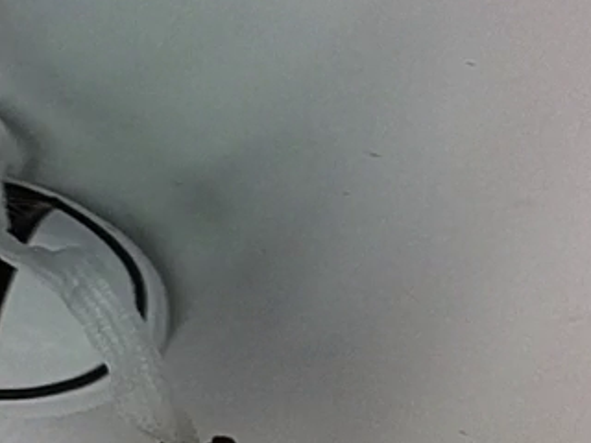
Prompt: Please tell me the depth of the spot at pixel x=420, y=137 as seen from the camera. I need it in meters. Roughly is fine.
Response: 0.30 m

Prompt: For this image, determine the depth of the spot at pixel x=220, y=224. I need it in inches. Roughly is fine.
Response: 11 in

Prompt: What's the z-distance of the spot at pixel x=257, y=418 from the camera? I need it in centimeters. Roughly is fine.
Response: 25 cm

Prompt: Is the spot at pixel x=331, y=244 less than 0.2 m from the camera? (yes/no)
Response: no

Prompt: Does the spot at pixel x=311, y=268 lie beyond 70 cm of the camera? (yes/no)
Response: no

